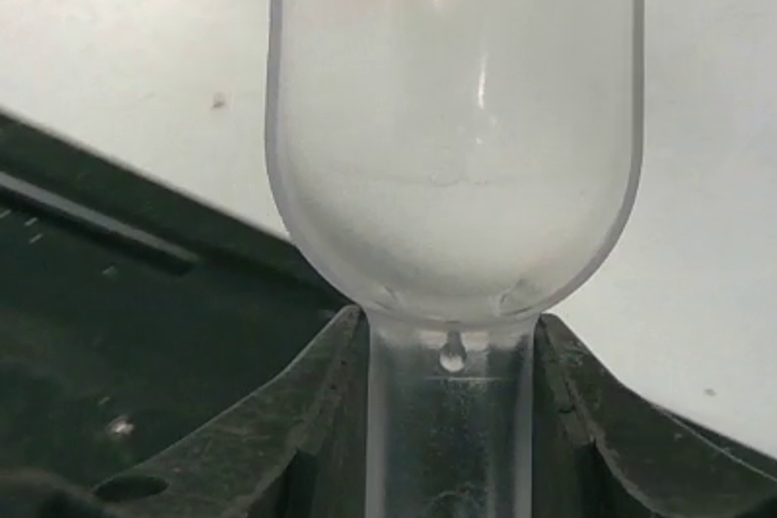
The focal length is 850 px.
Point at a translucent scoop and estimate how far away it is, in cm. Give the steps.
Location: (454, 51)
Edge pixels: (283, 216), (626, 216)
Apparent size = 626 − 283 = 343 px
Actual size ≈ 5.3 cm
Distance from the camera = focal length × actual size / apparent size = 850 × 5.3 / 343 = 13.1 cm
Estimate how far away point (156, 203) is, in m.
0.31
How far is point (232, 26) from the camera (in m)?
0.28
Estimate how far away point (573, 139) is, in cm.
13.0
